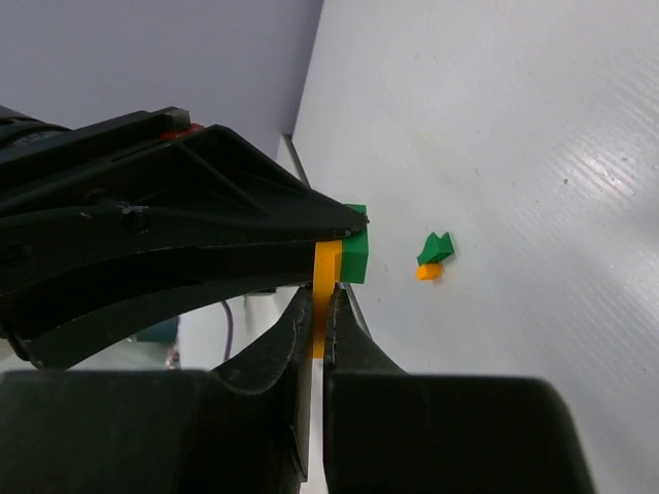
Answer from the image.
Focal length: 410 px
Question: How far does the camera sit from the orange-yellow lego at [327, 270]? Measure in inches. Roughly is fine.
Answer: 6

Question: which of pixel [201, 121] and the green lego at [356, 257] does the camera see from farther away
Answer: pixel [201, 121]

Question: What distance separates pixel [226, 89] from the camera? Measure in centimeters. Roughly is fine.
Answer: 69

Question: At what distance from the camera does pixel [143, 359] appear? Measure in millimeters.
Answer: 2438

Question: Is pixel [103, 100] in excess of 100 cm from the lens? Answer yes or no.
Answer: No.

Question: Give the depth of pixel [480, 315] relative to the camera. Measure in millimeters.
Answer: 309

